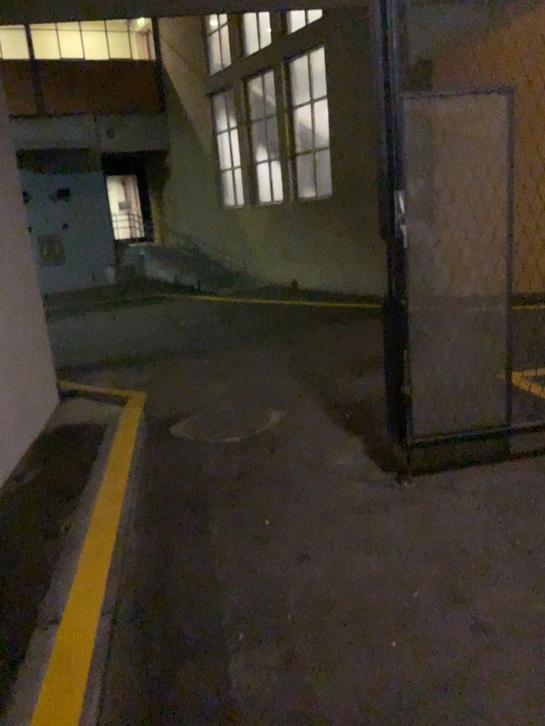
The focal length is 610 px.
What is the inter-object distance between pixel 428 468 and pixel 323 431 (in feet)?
3.03

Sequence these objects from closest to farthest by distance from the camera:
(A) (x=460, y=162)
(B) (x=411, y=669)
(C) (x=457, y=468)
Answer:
(B) (x=411, y=669)
(A) (x=460, y=162)
(C) (x=457, y=468)

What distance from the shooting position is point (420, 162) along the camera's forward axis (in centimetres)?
307

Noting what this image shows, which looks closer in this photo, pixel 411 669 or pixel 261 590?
pixel 411 669

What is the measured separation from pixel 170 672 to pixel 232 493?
4.50 ft

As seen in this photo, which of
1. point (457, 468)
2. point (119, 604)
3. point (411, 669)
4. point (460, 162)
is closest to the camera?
point (411, 669)

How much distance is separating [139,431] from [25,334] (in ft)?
3.54

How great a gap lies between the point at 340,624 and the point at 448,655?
39cm

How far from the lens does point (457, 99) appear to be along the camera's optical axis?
3006 mm

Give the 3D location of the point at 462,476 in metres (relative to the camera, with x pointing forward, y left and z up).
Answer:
(3.36, -1.05, -0.67)

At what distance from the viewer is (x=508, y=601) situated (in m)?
2.29

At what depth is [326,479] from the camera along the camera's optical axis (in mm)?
3496

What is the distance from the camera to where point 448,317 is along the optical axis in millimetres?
3273

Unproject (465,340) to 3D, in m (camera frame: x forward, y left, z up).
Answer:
(3.32, -1.06, 0.08)

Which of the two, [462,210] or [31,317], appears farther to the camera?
[31,317]

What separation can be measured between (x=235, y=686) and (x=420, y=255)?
2.18 m

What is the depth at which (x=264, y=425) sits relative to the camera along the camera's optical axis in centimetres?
441

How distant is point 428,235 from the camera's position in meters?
3.15

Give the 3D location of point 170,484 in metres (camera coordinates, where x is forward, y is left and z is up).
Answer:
(3.57, 0.59, -0.76)

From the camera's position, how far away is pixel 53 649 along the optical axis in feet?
7.07

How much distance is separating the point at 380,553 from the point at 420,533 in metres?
0.25

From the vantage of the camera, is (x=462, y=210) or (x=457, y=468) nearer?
(x=462, y=210)

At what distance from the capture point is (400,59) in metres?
2.97
